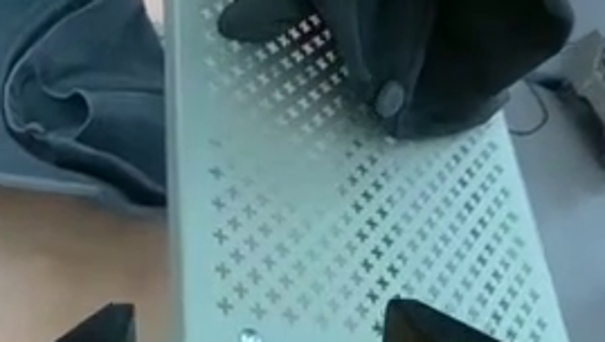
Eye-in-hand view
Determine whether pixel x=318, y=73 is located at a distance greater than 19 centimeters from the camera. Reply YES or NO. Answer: YES
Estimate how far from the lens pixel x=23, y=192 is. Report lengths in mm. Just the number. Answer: 432
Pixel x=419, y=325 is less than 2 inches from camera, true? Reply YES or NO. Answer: NO
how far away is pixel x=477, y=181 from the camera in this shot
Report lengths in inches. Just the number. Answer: 17.3
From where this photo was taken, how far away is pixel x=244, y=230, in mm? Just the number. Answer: 320
